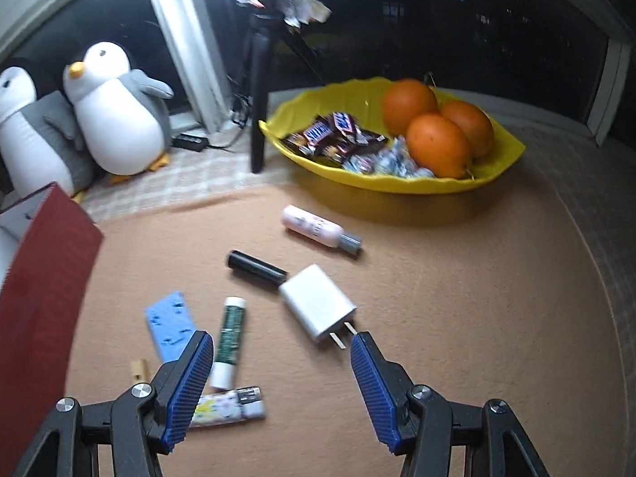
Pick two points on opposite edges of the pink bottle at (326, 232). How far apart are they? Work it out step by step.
Physical span ≈ 7.3 cm
Opposite edges: (282, 214), (360, 247)
Apparent span = √((360 - 282)² + (247 - 214)²) = 85 px
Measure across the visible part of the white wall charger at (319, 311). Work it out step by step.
Physical span ≈ 3.6 cm
Opposite edges: (302, 325), (343, 293)
Apparent span = √((343 - 302)² + (325 - 293)²) = 52 px
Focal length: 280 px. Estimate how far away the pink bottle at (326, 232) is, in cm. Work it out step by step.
Depth = focal length · physical span / apparent span = 280 · 7.3 / 85 = 24.0 cm
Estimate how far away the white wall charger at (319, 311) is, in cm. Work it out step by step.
Depth = focal length · physical span / apparent span = 280 · 3.6 / 52 = 19.4 cm
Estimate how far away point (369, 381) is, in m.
0.09
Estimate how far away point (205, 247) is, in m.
0.26
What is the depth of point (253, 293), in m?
0.23
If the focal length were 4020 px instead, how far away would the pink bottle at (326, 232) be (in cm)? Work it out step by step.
Depth = focal length · physical span / apparent span = 4020 · 7.3 / 85 = 345.2 cm
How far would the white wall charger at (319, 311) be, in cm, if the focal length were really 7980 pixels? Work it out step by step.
Depth = focal length · physical span / apparent span = 7980 · 3.6 / 52 = 552.5 cm
